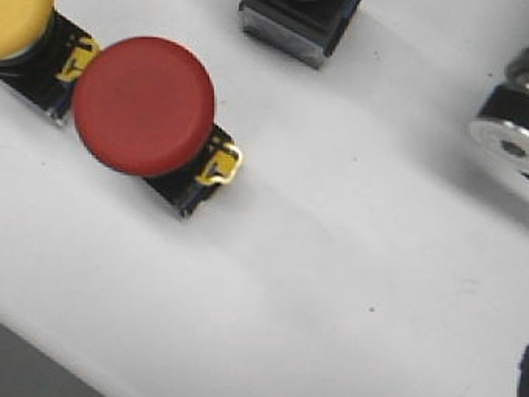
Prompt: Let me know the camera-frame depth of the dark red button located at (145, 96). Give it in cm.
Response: 20.1 centimeters.

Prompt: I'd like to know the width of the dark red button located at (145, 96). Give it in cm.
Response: 3.7 centimeters.

